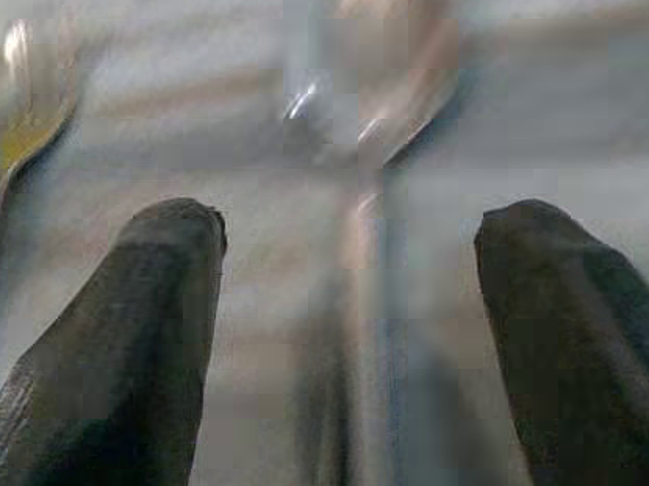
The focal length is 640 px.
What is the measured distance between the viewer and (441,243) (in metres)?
0.114

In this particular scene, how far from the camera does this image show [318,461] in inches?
3.98

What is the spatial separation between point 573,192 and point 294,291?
5.2cm

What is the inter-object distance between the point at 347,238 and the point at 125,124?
7.9cm

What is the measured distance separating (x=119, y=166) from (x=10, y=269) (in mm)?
35

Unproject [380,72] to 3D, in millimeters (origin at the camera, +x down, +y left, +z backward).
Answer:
(-34, -11, -124)

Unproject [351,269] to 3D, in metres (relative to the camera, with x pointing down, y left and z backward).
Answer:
(0.005, -0.005, -0.117)

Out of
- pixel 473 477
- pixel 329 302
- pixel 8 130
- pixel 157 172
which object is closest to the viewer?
pixel 473 477

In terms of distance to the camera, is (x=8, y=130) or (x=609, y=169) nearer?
(x=609, y=169)

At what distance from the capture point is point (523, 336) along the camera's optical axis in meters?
0.089

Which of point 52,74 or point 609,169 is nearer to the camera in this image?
point 609,169

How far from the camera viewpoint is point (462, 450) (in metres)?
0.094

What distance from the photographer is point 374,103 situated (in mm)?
124

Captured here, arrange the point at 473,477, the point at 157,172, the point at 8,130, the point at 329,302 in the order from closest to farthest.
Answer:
the point at 473,477 < the point at 329,302 < the point at 157,172 < the point at 8,130

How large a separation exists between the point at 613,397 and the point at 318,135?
0.285 ft

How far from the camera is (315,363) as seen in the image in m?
0.110

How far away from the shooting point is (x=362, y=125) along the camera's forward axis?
0.126 meters

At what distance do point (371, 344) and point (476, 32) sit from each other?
77mm

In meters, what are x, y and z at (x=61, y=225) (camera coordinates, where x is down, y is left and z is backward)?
(-0.004, 0.064, -0.153)

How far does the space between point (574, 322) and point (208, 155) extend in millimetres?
98

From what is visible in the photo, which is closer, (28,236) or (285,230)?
(285,230)

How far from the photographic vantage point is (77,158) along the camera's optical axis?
0.544 feet

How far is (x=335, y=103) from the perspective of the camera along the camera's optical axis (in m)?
0.127
